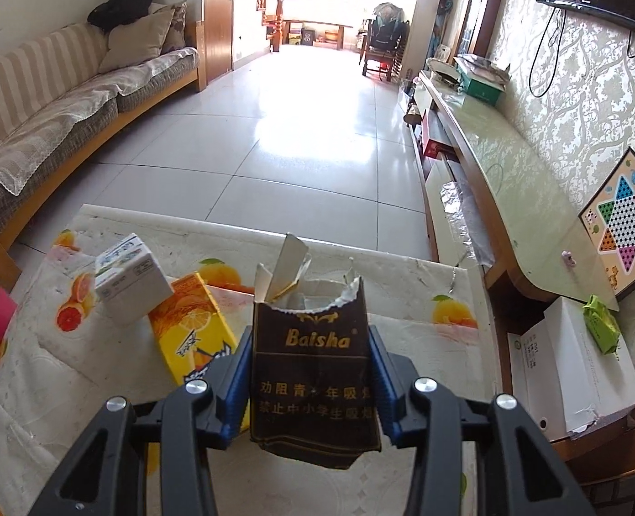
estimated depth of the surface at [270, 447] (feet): 0.3
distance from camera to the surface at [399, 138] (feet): 4.9
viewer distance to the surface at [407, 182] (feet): 4.0
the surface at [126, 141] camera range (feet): 4.0
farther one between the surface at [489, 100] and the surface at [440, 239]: surface at [489, 100]
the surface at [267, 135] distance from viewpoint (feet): 4.4
